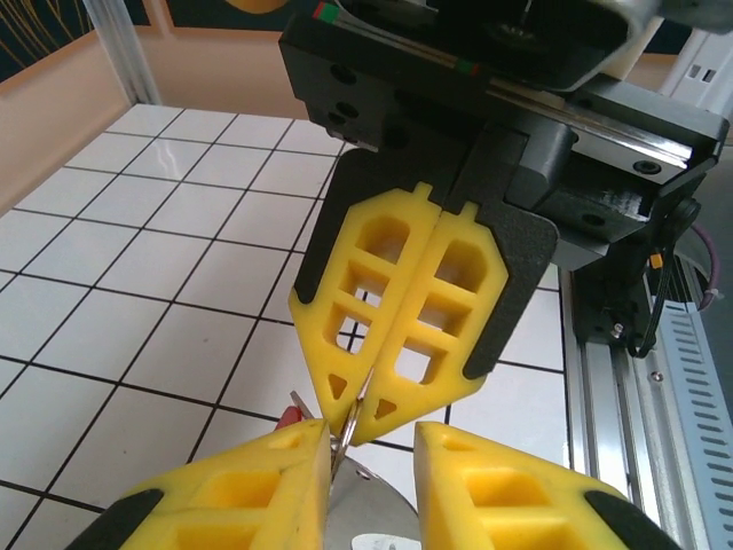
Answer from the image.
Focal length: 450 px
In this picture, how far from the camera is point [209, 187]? Point [209, 187] sits about 0.621m away.
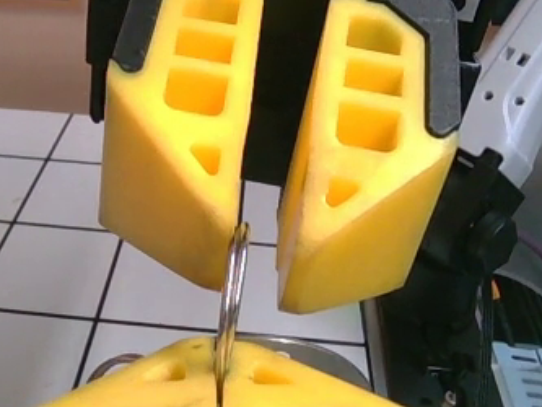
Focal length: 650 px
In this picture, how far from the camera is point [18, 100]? Point [18, 100] sits about 0.761m away.
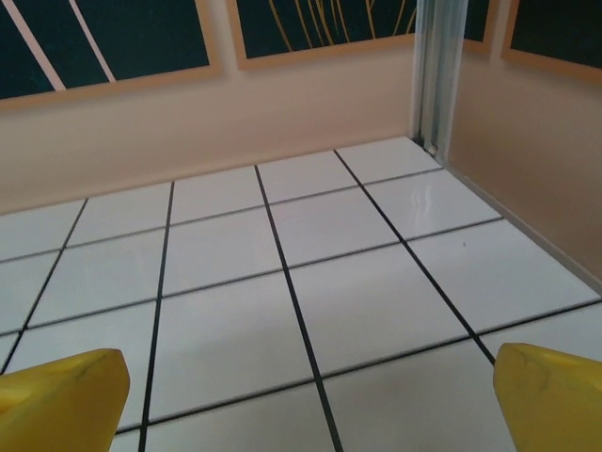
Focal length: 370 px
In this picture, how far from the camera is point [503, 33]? Point [503, 33] sits about 0.369m away.
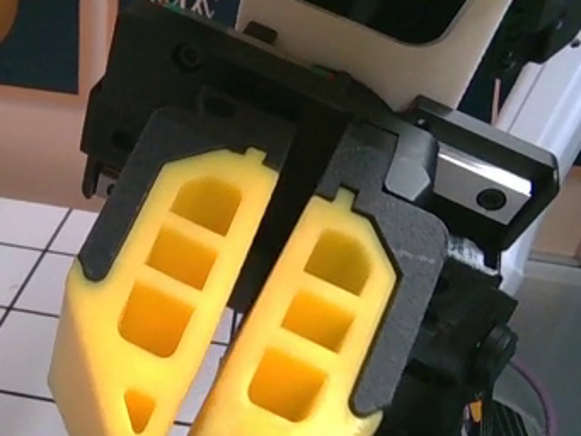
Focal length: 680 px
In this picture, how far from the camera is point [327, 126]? Point [327, 126] sits about 0.141m away.
